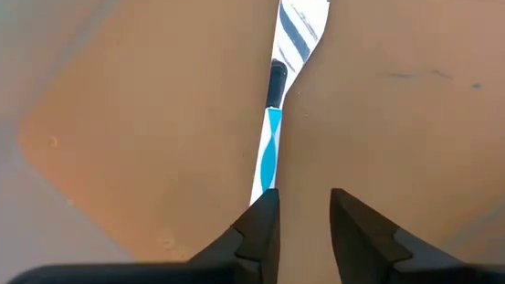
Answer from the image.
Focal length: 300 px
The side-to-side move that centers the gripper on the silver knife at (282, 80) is 0.01 meters to the left.
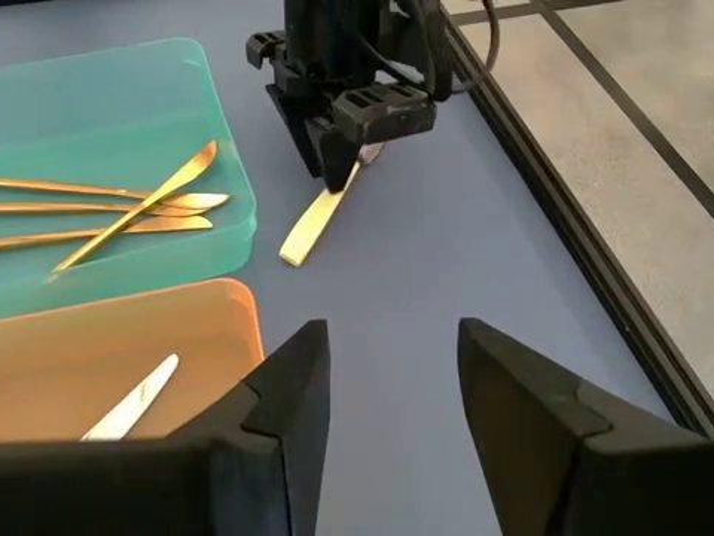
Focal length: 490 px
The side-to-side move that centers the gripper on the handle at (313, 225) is 0.03 meters to the left.
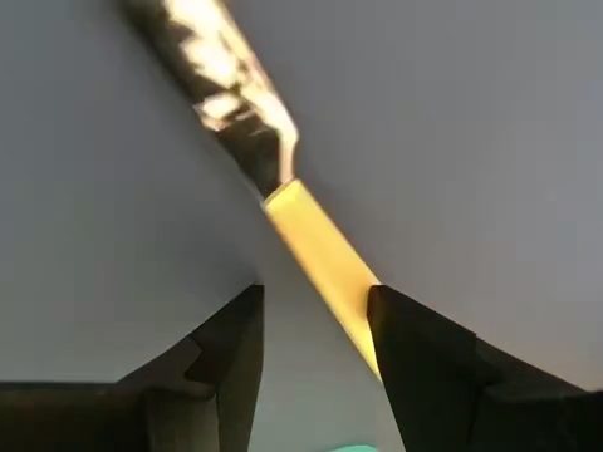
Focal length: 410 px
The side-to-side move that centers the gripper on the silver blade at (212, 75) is 0.02 meters to the left.
